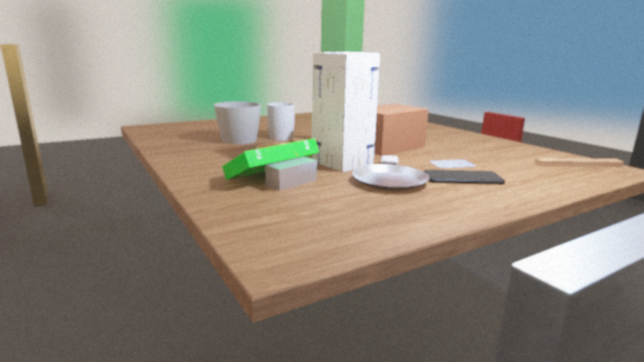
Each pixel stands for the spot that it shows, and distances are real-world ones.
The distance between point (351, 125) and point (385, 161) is 12 cm.
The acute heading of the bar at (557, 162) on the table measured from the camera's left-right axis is 1 deg.
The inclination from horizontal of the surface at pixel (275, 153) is 61 deg.
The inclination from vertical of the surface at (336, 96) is 0 deg.
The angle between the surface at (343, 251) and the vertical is 90 deg.
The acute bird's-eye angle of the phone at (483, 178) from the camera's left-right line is 1 deg.
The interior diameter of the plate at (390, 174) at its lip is 14 cm.
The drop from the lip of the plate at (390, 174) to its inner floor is 1 cm.
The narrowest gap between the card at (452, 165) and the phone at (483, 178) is 4 cm.
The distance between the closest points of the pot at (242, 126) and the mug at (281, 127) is 2 cm.
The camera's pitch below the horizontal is 18 deg.
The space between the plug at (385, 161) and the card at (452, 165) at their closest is 8 cm.
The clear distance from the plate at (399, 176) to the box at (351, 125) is 3 cm.
